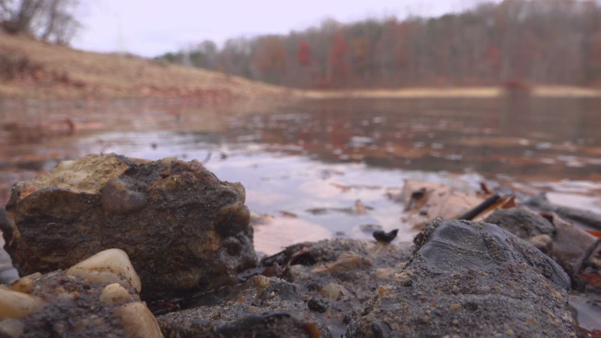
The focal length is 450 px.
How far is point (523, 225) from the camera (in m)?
0.358
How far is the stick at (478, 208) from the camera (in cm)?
36.8
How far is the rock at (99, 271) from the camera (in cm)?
20.4
